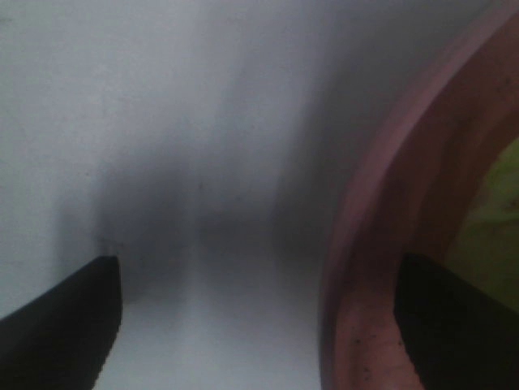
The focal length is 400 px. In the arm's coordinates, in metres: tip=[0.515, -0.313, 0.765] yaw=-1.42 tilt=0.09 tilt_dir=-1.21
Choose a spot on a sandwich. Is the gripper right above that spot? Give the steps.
Sandwich: pixel (503, 202)
Going straight down, the gripper lands at: (256, 266)
Gap right in the picture ≈ 0.066 m
Gap up in the picture ≈ 0.027 m
Picture right, in the arm's axes = (cos(yaw), sin(yaw)) = (cos(-1.42), sin(-1.42)) = (0.150, -0.989)
Picture up, in the arm's axes = (-sin(yaw), cos(yaw)) = (0.989, 0.150)
Move = gap right × picture right + gap up × picture up = 0.066 × (0.150, -0.989) + 0.027 × (0.989, 0.150) = (0.037, -0.061) m
Target = tip + move = (0.515, -0.313) + (0.037, -0.061) = (0.552, -0.374) m
Distance to move = √(0.037² + (-0.061)²) = 0.071 m
Lined up (within 0.02 m)? 0.071 ≥ 0.02, so no
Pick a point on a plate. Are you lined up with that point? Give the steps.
Plate: pixel (365, 269)
Going straight down, the gripper lands at: (256, 266)
Gap right in the picture ≈ 0.031 m
Gap up in the picture ≈ 0.005 m
Picture right, in the arm's axes = (cos(yaw), sin(yaw)) = (cos(-1.42), sin(-1.42)) = (0.150, -0.989)
Picture up, in the arm's axes = (-sin(yaw), cos(yaw)) = (0.989, 0.150)
Move = gap right × picture right + gap up × picture up = 0.031 × (0.150, -0.989) + 0.005 × (0.989, 0.150) = (0.010, -0.030) m
Target = tip + move = (0.515, -0.313) + (0.010, -0.030) = (0.525, -0.343) m
Distance to move = √(0.010² + (-0.030)²) = 0.032 m
Lined up (within 0.02 m)? 0.032 ≥ 0.02, so no
